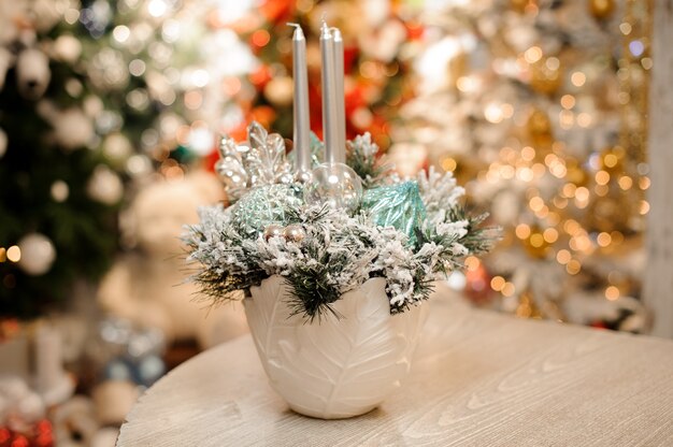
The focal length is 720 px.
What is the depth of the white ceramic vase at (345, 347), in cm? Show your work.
Endpoints: (244, 313), (426, 313)
Physical size ≈ 22.7 cm
Apparent size = 426 - 244 = 182 px
Distance from the camera = focal length · physical size / apparent size = 720 · 22.7 / 182 = 89.8 cm
